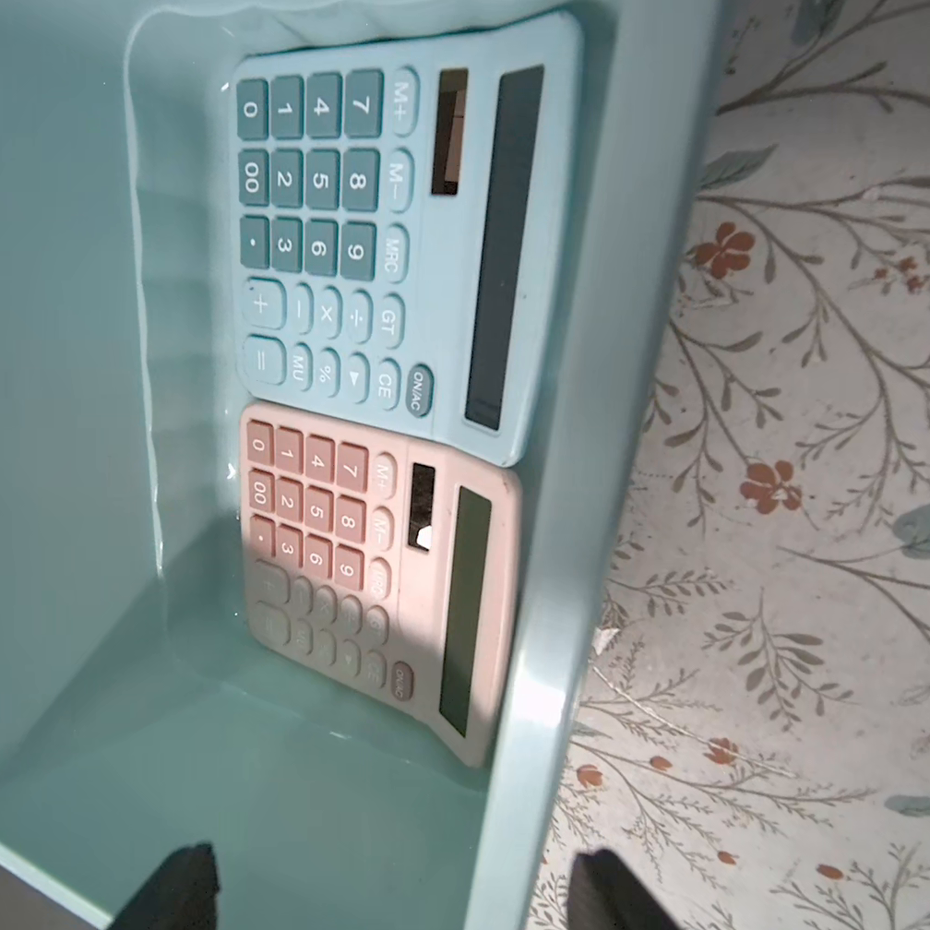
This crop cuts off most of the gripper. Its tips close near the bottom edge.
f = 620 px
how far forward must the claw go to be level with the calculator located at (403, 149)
17.9 centimeters in the pointing direction.
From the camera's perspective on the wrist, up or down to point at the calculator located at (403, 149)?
Head up to aim at the calculator located at (403, 149).
